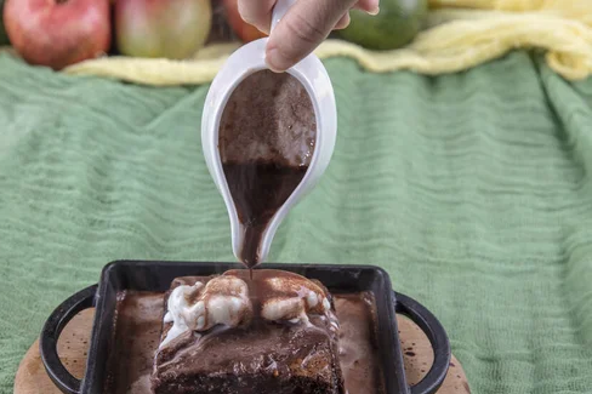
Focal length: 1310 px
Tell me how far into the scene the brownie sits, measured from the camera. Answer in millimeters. That's 684 mm.
